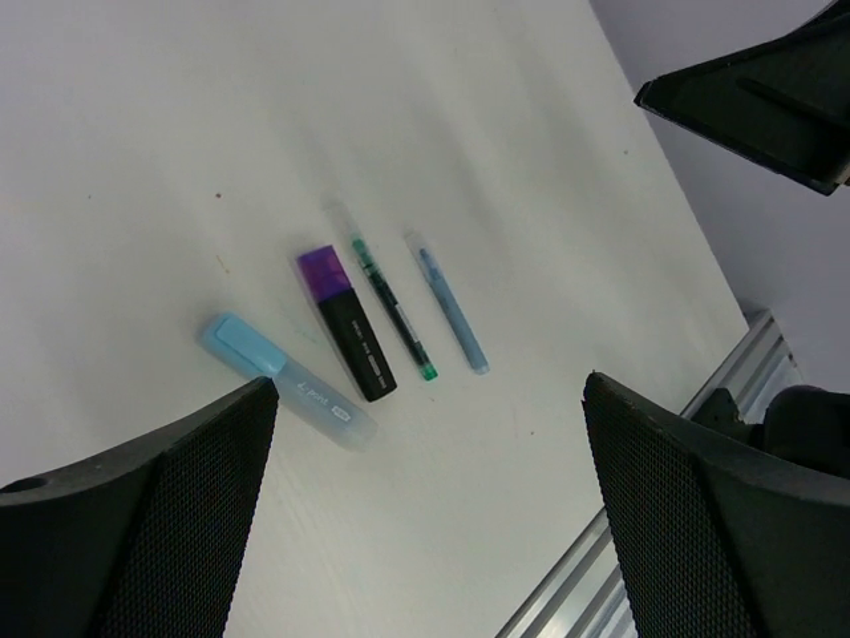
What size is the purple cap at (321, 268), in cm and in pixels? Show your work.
Actual size ≈ 3.2 cm
Edge pixels: (313, 251), (334, 295)
Size in the image = √((334 − 313)² + (295 − 251)²) = 49 px
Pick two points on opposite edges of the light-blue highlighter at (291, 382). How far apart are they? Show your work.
Actual size ≈ 11.6 cm
Edge pixels: (210, 324), (368, 438)
Size in the image = √((368 − 210)² + (438 − 324)²) = 195 px
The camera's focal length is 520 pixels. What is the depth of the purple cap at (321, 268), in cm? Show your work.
Distance = focal length × actual size / size in the image = 520 × 3.2 / 49 = 34.0 cm
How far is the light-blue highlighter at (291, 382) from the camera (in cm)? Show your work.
Distance = focal length × actual size / size in the image = 520 × 11.6 / 195 = 30.9 cm
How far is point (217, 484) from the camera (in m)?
0.109
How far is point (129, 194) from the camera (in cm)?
29.4
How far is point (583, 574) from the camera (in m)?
0.411
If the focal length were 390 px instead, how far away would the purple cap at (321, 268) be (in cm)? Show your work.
Distance = focal length × actual size / size in the image = 390 × 3.2 / 49 = 25.5 cm
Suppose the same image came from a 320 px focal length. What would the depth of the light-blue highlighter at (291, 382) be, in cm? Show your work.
Distance = focal length × actual size / size in the image = 320 × 11.6 / 195 = 19.0 cm
